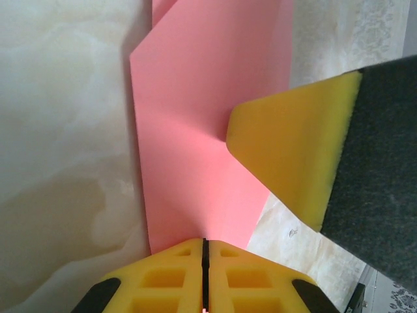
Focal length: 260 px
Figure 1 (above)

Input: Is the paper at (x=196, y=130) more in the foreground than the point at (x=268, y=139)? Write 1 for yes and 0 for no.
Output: 0
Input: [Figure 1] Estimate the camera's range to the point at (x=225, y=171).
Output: 11.2 centimeters
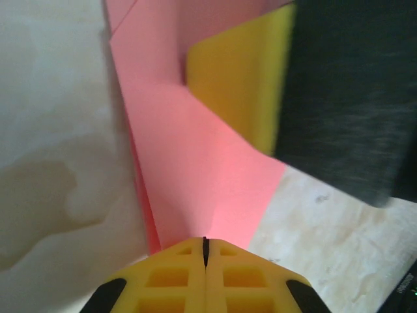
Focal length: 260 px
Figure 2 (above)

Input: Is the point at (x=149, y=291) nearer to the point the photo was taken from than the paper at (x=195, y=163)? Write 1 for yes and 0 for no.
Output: 1
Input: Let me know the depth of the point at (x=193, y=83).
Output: 8.5 centimeters
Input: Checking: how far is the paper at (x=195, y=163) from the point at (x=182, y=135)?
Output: 1.3 centimeters
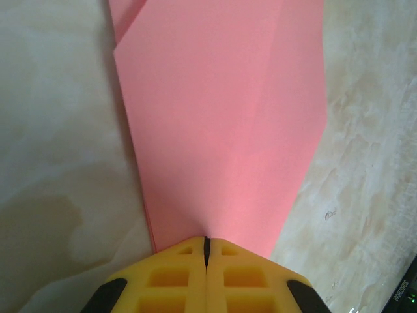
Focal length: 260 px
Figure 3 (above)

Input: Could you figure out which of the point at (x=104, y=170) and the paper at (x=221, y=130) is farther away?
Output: the paper at (x=221, y=130)
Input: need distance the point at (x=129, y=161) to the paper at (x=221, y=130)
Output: 3.3 centimeters
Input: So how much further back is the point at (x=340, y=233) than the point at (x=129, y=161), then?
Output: 10.7 centimeters
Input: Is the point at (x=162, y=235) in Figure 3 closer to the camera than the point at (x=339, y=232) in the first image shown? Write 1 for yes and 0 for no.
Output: 0
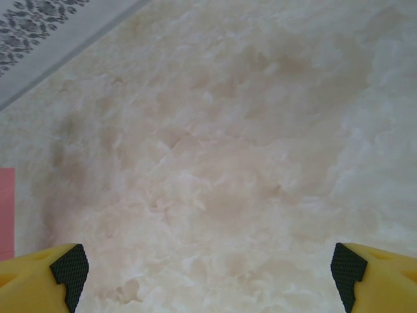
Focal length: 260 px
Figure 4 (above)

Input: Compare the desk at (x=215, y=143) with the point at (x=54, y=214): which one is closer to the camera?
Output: the desk at (x=215, y=143)
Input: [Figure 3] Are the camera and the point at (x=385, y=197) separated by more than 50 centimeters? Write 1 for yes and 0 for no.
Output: 0
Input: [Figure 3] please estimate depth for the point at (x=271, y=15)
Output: 9.2 centimeters
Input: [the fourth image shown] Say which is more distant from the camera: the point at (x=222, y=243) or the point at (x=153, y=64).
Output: the point at (x=153, y=64)
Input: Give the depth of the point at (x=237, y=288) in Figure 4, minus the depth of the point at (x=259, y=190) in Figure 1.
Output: 11.2 centimeters
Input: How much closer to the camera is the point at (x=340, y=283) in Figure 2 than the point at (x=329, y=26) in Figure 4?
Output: 3.6 centimeters
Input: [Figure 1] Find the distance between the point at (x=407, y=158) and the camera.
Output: 4.9 centimeters
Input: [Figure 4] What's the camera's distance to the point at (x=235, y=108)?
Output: 29.1 centimeters
